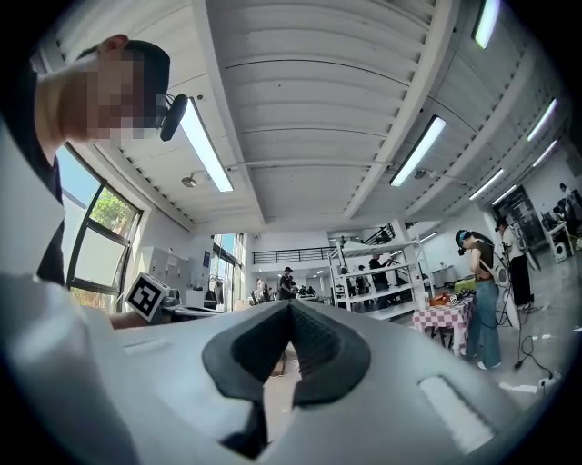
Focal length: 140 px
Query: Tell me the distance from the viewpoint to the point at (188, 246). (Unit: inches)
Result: about 111.4 in
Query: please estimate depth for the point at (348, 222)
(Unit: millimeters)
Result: about 3017 mm
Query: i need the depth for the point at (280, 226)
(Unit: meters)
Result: about 2.978 m
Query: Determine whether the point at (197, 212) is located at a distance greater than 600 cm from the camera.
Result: no
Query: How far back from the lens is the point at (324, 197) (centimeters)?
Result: about 255.7 cm
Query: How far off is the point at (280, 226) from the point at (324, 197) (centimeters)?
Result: about 111.0 cm
